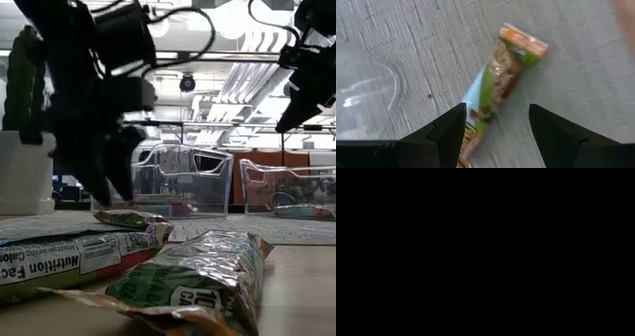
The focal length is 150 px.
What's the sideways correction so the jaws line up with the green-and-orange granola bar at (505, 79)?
0.5 centimeters to the right.
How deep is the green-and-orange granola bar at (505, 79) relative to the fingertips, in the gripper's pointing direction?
1.8 centimeters.
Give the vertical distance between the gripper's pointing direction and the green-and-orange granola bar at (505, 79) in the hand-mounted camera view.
1.9 centimeters up.
